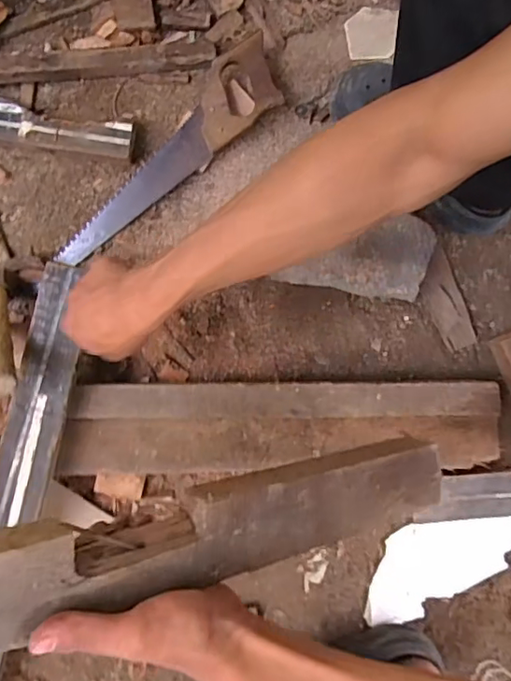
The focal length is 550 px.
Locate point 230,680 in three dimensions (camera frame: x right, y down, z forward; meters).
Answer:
(-0.018, 0.199, 0.369)

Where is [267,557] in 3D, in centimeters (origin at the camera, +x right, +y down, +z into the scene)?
(0.6, 15.7, 45.1)

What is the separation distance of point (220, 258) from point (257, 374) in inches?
13.14

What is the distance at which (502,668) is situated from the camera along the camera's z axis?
0.774 meters

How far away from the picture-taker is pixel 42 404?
59.0cm

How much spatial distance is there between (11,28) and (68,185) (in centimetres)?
22.3

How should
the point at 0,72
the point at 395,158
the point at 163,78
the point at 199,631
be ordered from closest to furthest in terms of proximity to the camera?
the point at 395,158
the point at 199,631
the point at 0,72
the point at 163,78

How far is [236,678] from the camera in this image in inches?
14.52

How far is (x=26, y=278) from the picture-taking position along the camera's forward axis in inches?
26.08

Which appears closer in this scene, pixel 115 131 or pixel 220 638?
pixel 220 638

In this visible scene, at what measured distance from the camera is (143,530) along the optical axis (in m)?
0.410

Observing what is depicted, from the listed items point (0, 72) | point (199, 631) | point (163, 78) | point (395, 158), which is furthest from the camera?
point (163, 78)

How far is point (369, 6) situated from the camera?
0.745 meters

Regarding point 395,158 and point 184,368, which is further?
point 184,368

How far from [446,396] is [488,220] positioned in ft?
0.737

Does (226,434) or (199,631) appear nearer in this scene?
(199,631)

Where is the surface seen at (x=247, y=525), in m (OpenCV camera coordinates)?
(-0.009, 0.133, 0.441)

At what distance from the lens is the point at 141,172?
656 mm

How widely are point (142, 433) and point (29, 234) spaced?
0.285 metres

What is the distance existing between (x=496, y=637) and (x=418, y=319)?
0.400m

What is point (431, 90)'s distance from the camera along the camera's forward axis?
311mm

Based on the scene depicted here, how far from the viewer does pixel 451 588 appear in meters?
0.777

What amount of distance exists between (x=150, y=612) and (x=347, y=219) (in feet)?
0.910
